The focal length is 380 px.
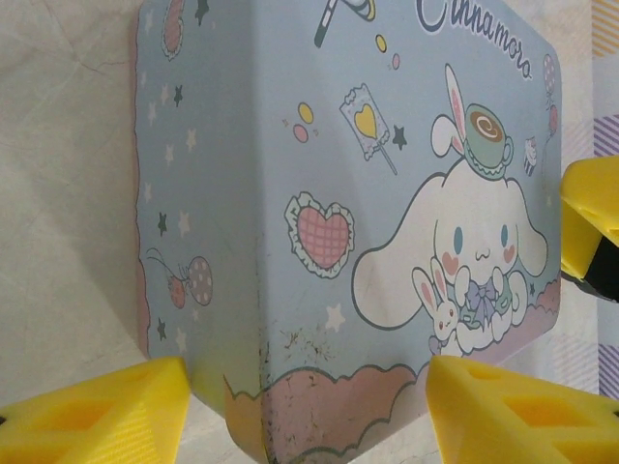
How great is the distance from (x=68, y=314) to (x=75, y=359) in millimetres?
14

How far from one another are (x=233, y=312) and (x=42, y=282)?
69 mm

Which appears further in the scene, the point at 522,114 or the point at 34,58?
the point at 522,114

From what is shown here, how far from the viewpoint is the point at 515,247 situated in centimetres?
14.3

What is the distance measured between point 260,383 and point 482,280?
0.290ft

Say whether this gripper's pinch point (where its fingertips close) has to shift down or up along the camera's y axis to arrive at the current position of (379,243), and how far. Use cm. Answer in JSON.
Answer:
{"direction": "up", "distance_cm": 3.3}

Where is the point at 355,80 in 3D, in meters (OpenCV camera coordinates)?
(0.011, -0.033, 0.081)

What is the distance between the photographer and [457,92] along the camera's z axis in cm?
11.1

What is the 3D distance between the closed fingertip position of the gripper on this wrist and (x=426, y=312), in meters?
0.036

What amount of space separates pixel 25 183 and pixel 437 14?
12.2cm

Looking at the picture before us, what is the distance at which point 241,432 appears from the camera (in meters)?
0.072

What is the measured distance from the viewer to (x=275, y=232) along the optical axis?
0.068m

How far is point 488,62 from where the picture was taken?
124 millimetres

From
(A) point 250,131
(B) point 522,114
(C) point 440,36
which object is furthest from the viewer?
(B) point 522,114

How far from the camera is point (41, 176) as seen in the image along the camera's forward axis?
10.7 cm

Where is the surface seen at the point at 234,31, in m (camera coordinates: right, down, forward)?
(-0.013, -0.037, 0.069)

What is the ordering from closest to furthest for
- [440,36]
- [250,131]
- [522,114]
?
[250,131] → [440,36] → [522,114]

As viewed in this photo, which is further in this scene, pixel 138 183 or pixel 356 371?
pixel 138 183

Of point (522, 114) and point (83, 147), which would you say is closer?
point (83, 147)

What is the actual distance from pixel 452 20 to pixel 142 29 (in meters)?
0.089

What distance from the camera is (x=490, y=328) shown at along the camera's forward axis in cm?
12.9

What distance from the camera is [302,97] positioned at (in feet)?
0.234

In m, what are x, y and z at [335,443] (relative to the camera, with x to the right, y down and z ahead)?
(0.006, 0.043, 0.078)

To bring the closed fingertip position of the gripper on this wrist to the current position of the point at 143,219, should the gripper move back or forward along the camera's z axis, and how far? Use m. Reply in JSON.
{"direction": "forward", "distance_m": 0.022}

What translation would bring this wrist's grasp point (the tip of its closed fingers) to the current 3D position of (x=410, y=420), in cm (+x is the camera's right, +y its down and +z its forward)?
(2.6, 1.3, 0.4)

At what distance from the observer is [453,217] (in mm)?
110

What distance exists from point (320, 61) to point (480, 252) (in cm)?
8.3
